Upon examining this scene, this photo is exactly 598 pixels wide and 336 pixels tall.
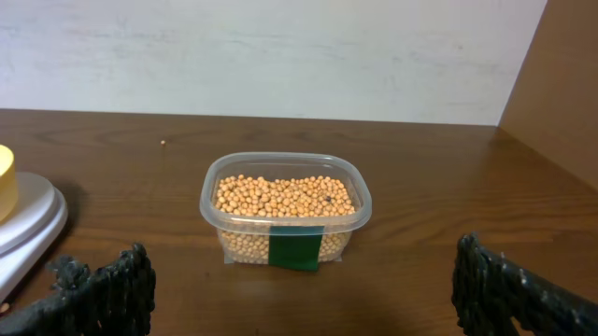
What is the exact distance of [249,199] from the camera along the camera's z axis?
0.971 feet

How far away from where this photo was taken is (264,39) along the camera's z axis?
1.765 ft

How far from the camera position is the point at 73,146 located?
459 mm

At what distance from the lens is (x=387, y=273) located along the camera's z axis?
29.8cm

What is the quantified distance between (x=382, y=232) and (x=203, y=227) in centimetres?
20.2

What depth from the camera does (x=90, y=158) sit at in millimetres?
435

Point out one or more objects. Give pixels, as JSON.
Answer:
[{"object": "clear tub", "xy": [280, 251]}]

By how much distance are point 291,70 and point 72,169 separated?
384 mm

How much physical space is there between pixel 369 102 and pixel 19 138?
0.61 metres

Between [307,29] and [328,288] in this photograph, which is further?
[307,29]

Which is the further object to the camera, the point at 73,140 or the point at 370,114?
the point at 370,114

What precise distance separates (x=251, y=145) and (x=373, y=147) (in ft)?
0.69

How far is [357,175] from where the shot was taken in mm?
312

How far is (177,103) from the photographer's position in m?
0.58

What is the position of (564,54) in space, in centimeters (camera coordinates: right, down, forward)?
(46.5, -19.4, 52.0)

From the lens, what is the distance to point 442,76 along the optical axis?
0.60 meters

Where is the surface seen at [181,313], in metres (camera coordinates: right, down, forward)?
(-0.094, 0.121, 0.248)

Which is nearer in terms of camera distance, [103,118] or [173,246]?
[173,246]
